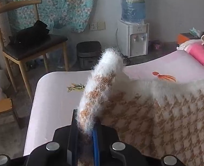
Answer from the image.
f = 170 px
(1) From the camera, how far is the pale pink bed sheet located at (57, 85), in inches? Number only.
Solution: 20
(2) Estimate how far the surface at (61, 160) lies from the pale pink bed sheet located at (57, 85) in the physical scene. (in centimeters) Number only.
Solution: 46
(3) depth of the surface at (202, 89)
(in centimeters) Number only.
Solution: 15
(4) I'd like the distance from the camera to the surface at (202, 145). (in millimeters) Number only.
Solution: 132
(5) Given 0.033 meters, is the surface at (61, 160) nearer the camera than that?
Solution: No
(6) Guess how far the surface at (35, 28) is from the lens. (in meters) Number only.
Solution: 1.05
